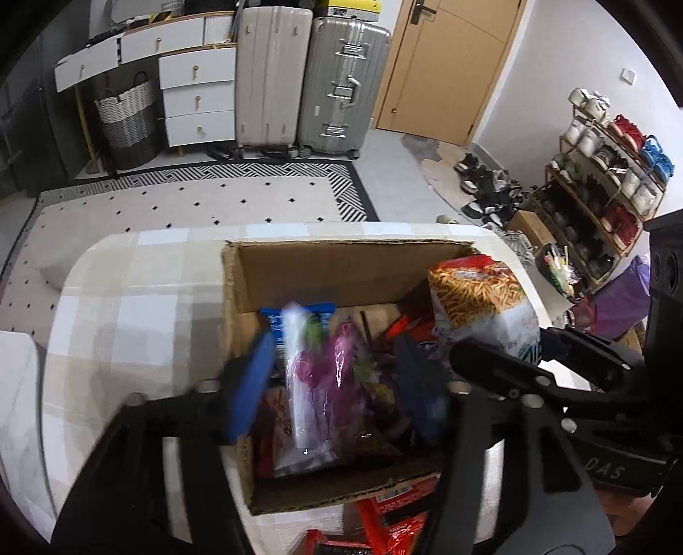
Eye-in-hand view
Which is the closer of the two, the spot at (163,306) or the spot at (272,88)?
the spot at (163,306)
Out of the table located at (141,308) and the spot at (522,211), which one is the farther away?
the spot at (522,211)
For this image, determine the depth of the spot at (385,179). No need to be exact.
1.59 m
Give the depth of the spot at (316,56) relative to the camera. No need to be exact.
1.07 m
